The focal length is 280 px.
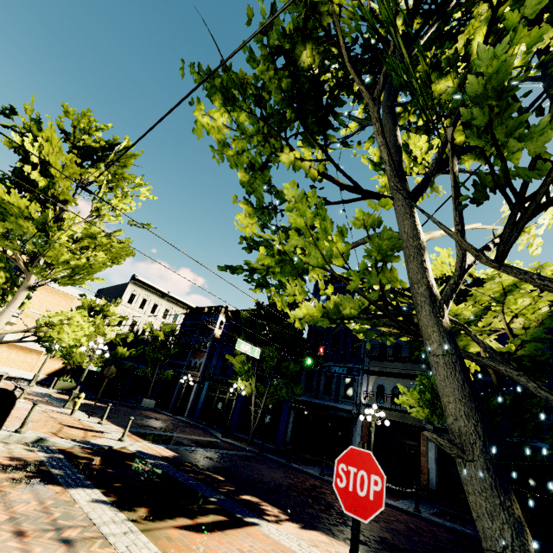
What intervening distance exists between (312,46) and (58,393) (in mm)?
27495

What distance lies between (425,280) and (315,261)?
2.94 ft

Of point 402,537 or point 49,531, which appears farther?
point 402,537

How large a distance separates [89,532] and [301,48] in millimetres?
7047

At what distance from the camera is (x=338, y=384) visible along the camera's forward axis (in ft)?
64.6

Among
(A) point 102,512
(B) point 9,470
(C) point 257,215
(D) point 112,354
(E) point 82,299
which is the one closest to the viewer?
(C) point 257,215

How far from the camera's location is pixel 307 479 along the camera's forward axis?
1273 cm

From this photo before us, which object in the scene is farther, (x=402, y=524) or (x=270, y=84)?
(x=402, y=524)

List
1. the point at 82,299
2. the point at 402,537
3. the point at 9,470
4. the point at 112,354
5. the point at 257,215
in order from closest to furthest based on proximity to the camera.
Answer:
1. the point at 257,215
2. the point at 9,470
3. the point at 402,537
4. the point at 82,299
5. the point at 112,354

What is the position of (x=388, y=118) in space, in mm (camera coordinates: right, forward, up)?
(1322, 3268, 1864)

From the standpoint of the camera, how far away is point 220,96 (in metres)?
3.09

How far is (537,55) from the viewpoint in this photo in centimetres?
338

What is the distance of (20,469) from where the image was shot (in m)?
5.98

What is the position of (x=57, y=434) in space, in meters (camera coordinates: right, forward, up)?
(-7.43, 9.38, -5.35)

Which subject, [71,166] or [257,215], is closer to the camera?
[257,215]

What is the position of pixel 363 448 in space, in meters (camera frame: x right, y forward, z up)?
(0.70, 2.23, -1.39)

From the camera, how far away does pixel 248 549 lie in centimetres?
505

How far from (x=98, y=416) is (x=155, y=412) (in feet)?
36.9

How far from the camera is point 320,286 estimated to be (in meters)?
2.84

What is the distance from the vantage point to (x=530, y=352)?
7.18 feet

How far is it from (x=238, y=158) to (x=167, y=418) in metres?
25.0

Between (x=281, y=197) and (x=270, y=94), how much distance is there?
3.65 ft

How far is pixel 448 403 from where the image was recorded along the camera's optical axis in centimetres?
179
